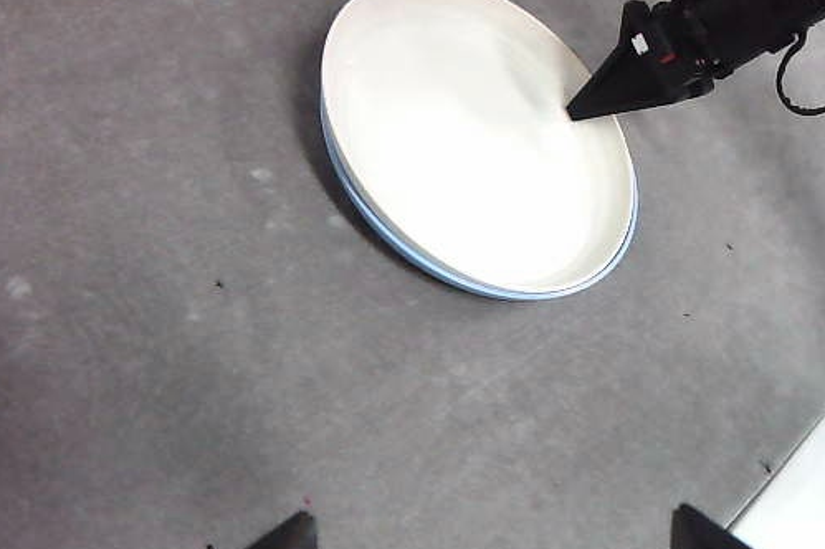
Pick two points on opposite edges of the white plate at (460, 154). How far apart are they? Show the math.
True span ≈ 20.7 cm
Edges: (342, 9), (605, 272)
Span in pixels = √((605 - 342)² + (272 - 9)²) = 372 px
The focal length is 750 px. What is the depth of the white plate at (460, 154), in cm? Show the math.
Distance from the camera = focal length · true span / span in pixels = 750 · 20.7 / 372 = 41.7 cm
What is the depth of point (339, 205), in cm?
40.0
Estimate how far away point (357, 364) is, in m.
0.366
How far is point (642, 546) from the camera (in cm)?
39.8
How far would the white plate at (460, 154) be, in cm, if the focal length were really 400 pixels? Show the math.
Distance from the camera = focal length · true span / span in pixels = 400 · 20.7 / 372 = 22.3 cm
